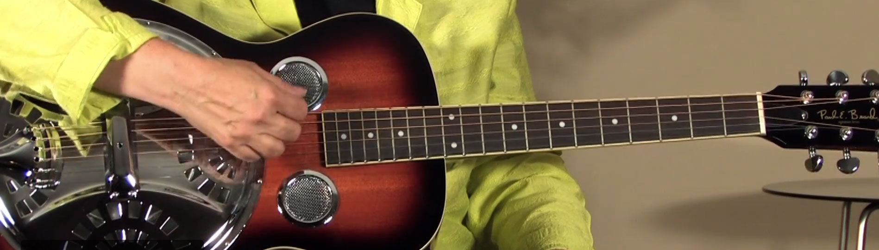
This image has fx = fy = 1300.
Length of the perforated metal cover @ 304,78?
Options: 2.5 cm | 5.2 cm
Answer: 5.2 cm
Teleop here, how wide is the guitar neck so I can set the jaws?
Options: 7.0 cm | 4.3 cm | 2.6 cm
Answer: 4.3 cm
